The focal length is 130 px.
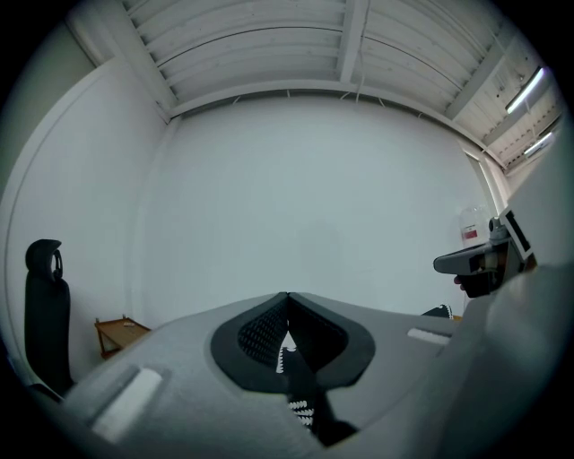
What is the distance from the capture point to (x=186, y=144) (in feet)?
3.43

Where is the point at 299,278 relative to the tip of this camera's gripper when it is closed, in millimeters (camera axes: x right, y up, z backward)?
(60, -218, -612)

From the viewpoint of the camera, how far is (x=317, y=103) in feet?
3.80

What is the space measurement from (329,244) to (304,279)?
24.5cm

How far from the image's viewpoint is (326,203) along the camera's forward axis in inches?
32.97

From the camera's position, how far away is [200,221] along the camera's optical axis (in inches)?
32.54

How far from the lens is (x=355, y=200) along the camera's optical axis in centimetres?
83.8

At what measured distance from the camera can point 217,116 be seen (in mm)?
1149

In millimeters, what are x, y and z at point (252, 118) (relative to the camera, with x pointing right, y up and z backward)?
(-331, 1068, -1097)

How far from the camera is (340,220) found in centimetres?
80.3

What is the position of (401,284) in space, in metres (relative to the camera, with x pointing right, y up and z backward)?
(0.722, -0.353, -0.679)

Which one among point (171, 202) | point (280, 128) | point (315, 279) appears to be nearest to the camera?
point (315, 279)

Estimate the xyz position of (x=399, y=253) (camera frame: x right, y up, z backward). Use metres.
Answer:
(0.730, -0.159, -0.733)

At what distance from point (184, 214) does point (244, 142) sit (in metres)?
0.74

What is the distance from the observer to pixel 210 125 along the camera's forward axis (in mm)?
1107

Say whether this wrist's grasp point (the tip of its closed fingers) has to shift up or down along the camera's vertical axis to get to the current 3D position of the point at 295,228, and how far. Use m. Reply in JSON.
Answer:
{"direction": "up", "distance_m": 0.057}

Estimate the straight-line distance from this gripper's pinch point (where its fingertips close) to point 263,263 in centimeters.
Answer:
67.0

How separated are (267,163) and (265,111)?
0.74 meters

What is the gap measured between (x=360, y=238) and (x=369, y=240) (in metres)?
0.06

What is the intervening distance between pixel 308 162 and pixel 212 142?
0.89 metres

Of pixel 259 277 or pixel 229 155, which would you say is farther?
pixel 229 155

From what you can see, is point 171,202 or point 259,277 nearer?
point 259,277

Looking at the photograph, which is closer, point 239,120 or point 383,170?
point 383,170

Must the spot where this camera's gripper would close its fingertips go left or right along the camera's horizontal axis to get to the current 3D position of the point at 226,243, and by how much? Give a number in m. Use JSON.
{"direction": "left", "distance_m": 0.371}

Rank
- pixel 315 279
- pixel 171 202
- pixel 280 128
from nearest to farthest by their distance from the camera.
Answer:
pixel 315 279, pixel 171 202, pixel 280 128

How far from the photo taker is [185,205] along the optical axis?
0.86 meters

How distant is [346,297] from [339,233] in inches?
14.52
